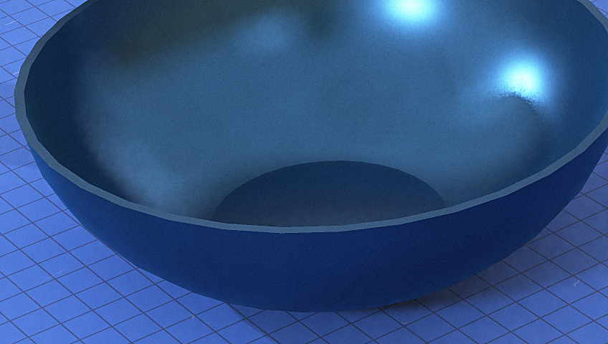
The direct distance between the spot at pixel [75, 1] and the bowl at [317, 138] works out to 5.9 inches.
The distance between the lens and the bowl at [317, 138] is 31.6 inches.
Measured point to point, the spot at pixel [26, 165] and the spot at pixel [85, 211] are 4.8 inches apart.
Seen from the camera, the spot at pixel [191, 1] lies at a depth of 31.8 inches.
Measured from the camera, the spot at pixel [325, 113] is 31.8 inches away.
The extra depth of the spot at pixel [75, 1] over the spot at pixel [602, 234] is 6.2 inches.
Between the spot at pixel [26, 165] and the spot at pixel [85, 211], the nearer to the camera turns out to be the spot at pixel [85, 211].
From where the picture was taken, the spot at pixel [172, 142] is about 31.1 inches away.
